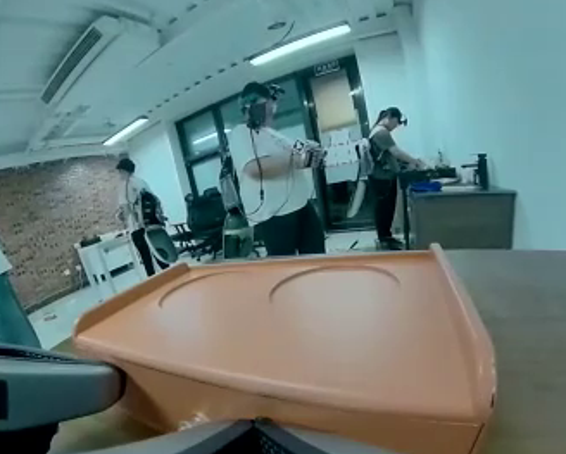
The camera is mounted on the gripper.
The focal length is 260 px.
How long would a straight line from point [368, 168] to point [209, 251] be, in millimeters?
2923 mm
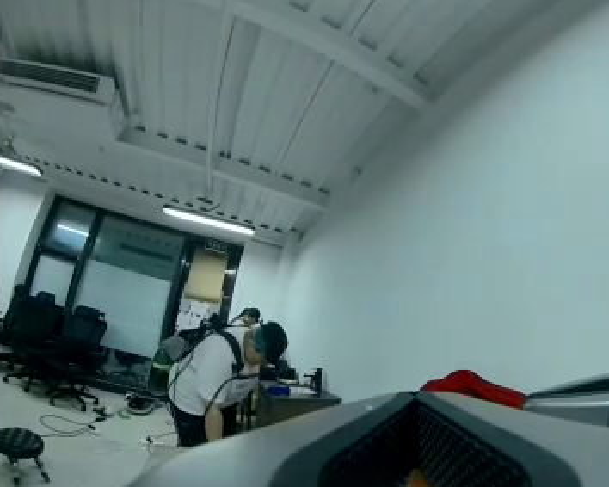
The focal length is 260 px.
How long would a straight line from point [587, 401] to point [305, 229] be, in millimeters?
4227 mm
